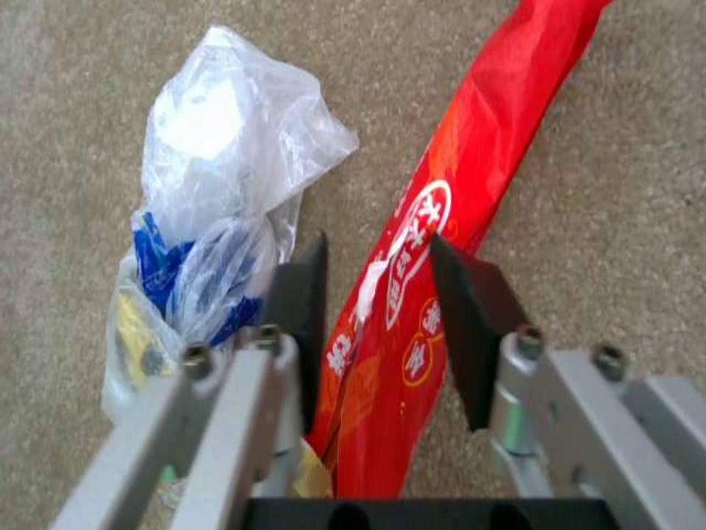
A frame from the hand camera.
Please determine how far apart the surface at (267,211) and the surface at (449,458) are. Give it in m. Somewhere around 0.122 m.
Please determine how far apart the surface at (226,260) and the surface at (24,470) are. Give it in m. Somewhere around 0.233 m.
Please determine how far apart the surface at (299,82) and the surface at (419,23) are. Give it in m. Somewhere around 0.074 m.
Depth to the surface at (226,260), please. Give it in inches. Maybe 6.2 in.
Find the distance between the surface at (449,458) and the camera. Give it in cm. About 16.1 cm from the camera.
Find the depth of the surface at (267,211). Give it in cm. It's roughly 17.5 cm from the lens.
